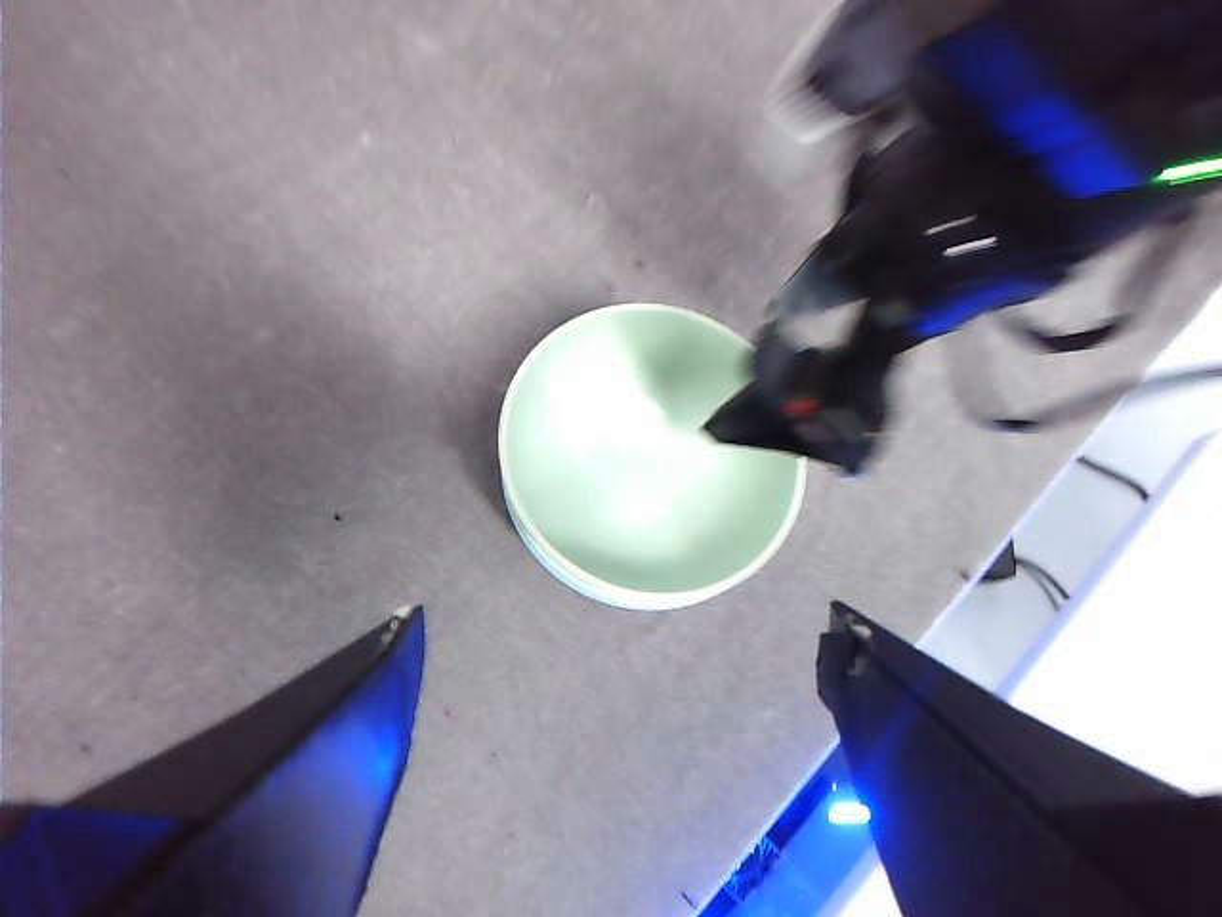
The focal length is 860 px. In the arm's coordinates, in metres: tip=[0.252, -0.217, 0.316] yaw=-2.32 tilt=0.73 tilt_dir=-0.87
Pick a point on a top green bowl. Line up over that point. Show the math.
Top green bowl: at (646, 514)
Spot straight below the gripper: (557, 740)
Error right in the picture ≈ 0.043 m
Error up in the picture ≈ 0.112 m
Picture right, in the arm's axes = (cos(yaw), sin(yaw)) = (cos(-2.32), sin(-2.32)) = (-0.681, -0.732)
Picture up, in the arm's axes = (-sin(yaw), cos(yaw)) = (0.732, -0.681)
Move = error right · picture right + error up · picture up = 0.043 · (-0.681, -0.732) + 0.112 · (0.732, -0.681) = (0.053, -0.108) m
Goal = tip + move = (0.252, -0.217) + (0.053, -0.108) = (0.305, -0.325) m
Length of the move = √(0.053² + (-0.108)²) = 0.120 m
Already lined up (within 0.02 m)? 0.120 ≥ 0.02, so no
